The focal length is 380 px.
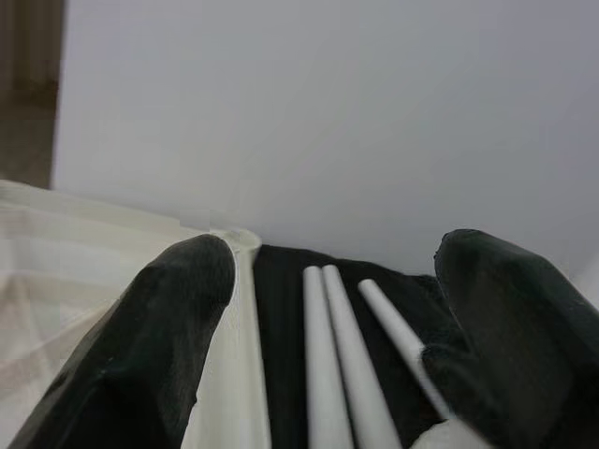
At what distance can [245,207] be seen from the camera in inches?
21.50

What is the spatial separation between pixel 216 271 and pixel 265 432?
0.810 ft

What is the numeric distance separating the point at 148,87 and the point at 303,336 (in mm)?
346

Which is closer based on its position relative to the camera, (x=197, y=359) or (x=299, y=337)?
(x=197, y=359)

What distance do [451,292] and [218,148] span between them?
44.9cm

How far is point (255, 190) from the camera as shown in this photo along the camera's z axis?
1.772ft

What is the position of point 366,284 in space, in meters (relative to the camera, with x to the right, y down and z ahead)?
(0.095, 0.087, 0.575)

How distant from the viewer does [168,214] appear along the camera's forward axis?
0.513 meters

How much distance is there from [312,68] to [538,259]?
46.6 centimetres

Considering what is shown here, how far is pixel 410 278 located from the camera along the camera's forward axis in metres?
0.694

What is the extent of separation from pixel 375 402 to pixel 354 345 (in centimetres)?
8.1

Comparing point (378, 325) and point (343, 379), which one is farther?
point (378, 325)

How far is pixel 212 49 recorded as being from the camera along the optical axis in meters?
0.444

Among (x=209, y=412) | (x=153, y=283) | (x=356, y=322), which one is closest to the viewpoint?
(x=153, y=283)

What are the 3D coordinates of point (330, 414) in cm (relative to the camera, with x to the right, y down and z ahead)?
(2.4, 16.4, 33.0)

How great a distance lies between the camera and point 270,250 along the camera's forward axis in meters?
0.592

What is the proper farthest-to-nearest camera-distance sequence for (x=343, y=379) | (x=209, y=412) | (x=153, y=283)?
(x=343, y=379)
(x=209, y=412)
(x=153, y=283)

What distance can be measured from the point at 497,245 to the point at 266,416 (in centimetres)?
27.7

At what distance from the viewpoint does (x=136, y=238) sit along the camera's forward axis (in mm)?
475

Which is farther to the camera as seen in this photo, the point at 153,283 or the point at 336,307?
the point at 336,307

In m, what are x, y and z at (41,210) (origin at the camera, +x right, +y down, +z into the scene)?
(-0.317, -0.021, 0.451)

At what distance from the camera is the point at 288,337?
1.417ft

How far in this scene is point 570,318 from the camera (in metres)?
0.061
